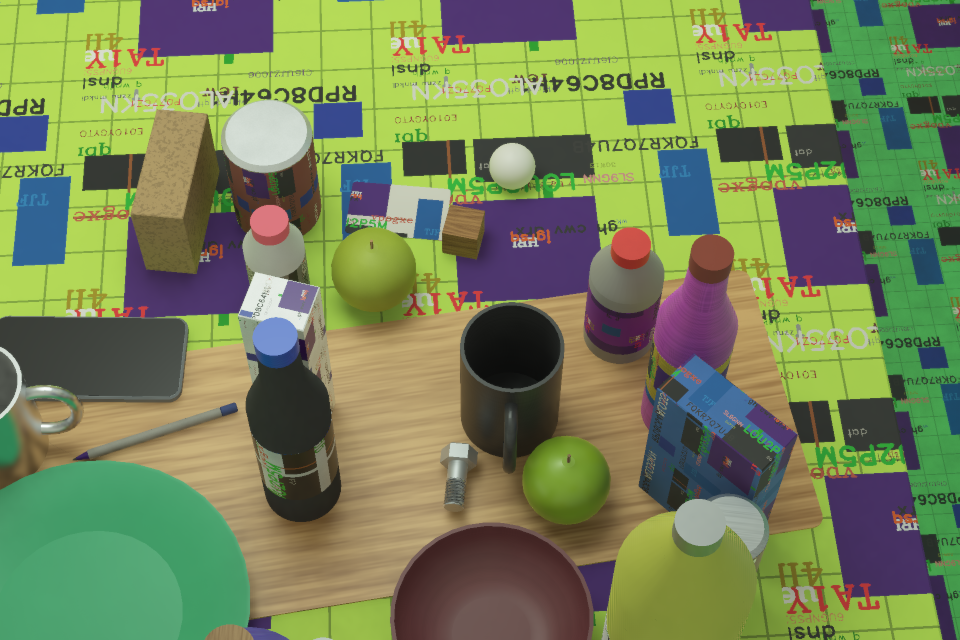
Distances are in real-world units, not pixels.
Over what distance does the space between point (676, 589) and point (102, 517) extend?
0.51m

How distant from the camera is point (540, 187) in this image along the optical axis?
1.52 metres

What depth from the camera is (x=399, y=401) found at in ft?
4.60

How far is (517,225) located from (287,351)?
38.6 cm

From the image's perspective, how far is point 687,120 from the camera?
155.5 cm

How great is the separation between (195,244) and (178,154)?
3.04 inches

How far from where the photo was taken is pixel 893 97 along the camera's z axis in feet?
8.92

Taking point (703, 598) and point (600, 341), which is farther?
point (600, 341)

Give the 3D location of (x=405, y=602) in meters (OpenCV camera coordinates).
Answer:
(-0.055, 0.209, 1.286)

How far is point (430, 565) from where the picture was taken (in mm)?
1303

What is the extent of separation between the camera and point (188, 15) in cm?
161.5

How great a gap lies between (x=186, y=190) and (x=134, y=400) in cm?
17.5

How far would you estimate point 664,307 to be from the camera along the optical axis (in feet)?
4.18

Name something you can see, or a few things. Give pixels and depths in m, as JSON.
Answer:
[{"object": "bottle", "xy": [681, 579], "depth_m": 1.032}, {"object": "box", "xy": [175, 191], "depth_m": 1.410}]

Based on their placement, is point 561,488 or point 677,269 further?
point 677,269

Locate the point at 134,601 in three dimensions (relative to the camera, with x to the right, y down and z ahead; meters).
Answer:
(-0.260, 0.212, 1.308)

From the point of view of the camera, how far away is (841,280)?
1468 mm

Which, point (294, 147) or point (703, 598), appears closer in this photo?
point (703, 598)
